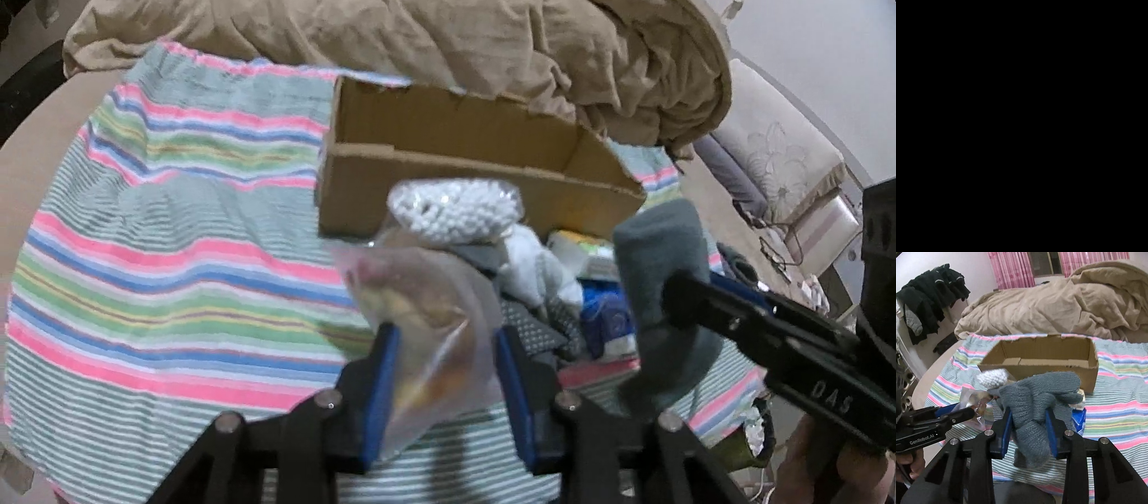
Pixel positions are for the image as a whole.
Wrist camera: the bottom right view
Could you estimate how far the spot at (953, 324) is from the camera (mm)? ~1568 millimeters
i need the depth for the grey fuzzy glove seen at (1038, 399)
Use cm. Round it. ~11 centimeters
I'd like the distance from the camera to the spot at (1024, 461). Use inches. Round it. ~4 inches
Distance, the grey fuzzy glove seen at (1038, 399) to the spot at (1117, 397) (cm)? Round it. ~19 centimeters
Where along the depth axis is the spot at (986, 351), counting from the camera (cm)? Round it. ~44 centimeters
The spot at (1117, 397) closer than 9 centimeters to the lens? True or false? false
